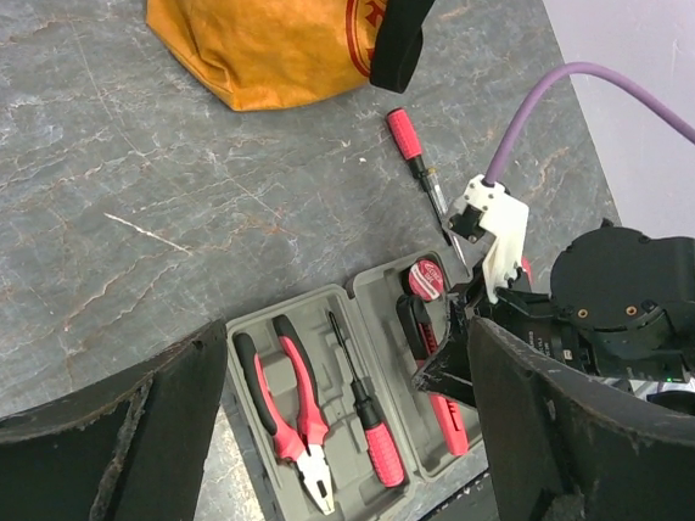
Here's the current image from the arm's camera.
The spot at 386,185 and the spot at 325,504: which is further from the camera?
Answer:
spot at 386,185
distance from the spot at 325,504 to the spot at 349,50, in cm? Leave out the unit.
Answer:
37.1
Is the spot at 272,57 farther from the camera than the spot at 639,489?
Answer:
Yep
What's the camera's distance to the spot at 71,91, in cm? Leave out the unit.
Answer:
36.1
Camera distance of the spot at 444,119, in cm? Leave out the unit.
Answer:
59.3
For this image, determine the depth of the spot at 349,50. Use cm. Leave out the unit.
Answer:
40.1
